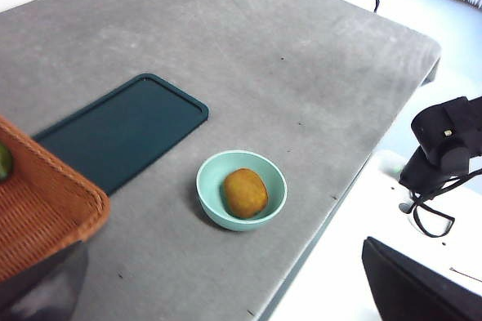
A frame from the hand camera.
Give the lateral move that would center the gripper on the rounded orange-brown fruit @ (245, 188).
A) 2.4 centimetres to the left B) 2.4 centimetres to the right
B
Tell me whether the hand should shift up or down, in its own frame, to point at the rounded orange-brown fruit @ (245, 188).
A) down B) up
A
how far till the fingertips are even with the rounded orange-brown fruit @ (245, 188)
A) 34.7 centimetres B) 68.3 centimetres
A
